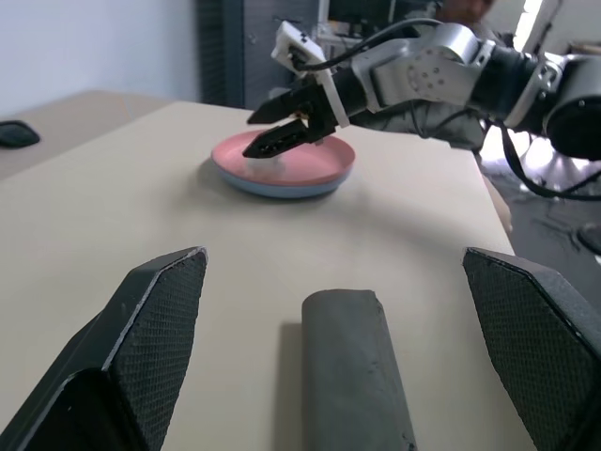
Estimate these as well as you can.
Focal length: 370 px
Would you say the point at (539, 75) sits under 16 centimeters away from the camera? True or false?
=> False
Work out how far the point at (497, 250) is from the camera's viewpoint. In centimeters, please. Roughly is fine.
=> It's about 38 centimeters away.
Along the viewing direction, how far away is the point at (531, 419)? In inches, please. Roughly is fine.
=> Approximately 3 inches.
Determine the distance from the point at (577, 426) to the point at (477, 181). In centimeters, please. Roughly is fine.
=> Best guess: 53 centimeters.
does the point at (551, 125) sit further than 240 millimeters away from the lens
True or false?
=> True
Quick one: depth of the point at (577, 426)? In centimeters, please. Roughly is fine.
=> The point at (577, 426) sits about 6 centimeters away.
